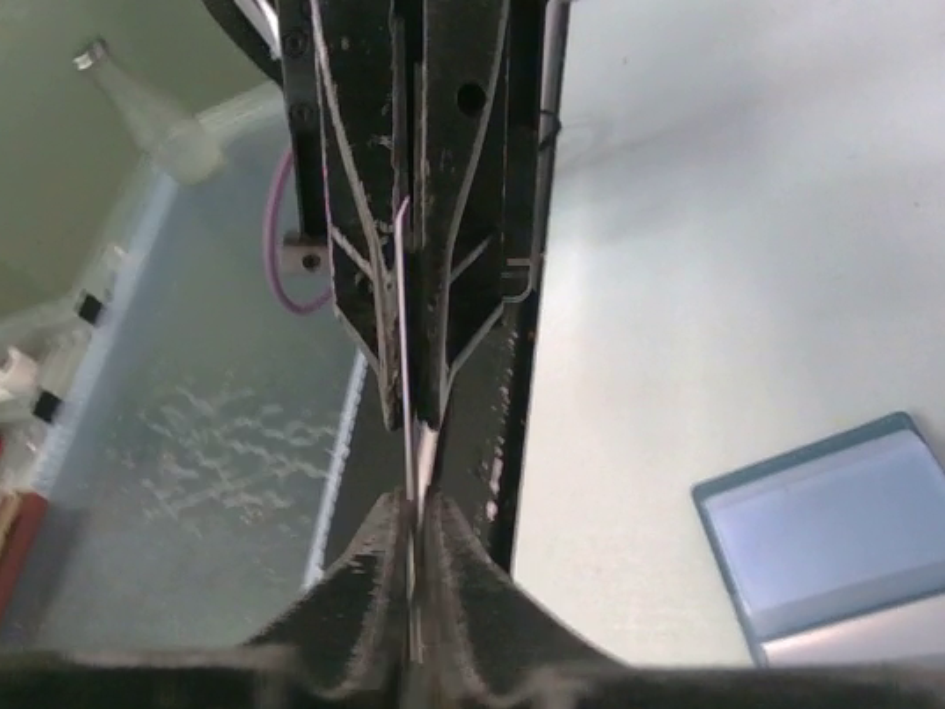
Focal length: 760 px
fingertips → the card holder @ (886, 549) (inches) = 10.3
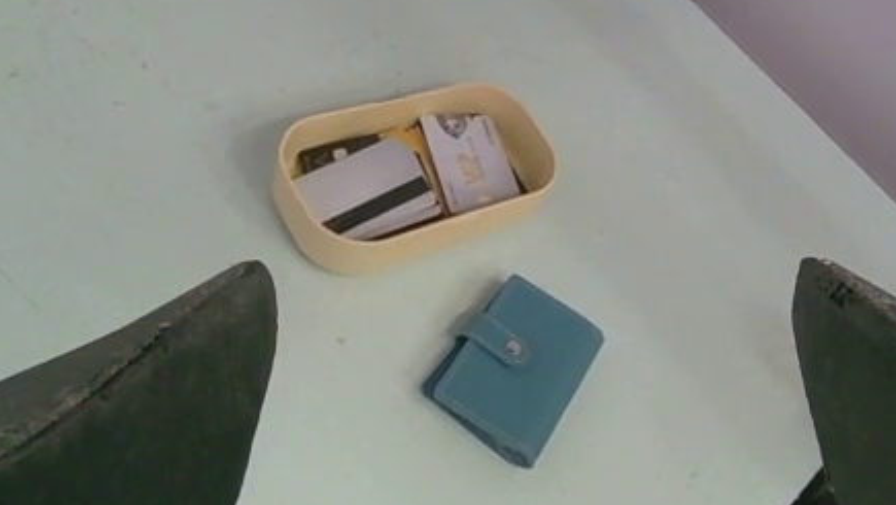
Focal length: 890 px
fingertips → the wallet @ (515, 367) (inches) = 15.6
